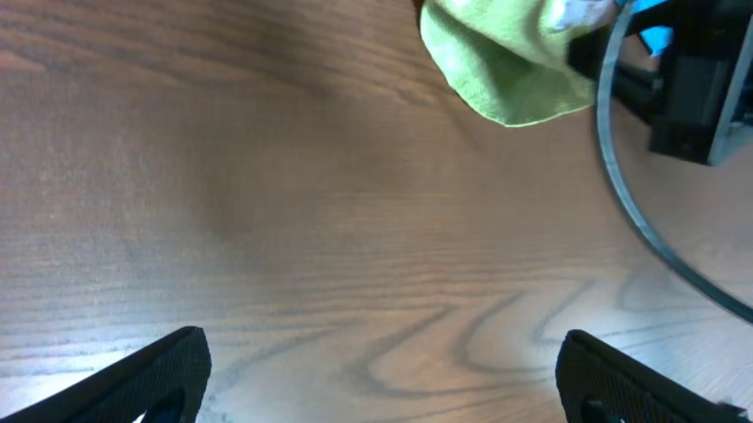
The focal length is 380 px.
horizontal and vertical fingertip correction for the cloth at (513, 88) (cm; positive means right and up) ... 12.1, 2.1
lens-to-cloth at (513, 88) distance (cm) ... 34.3
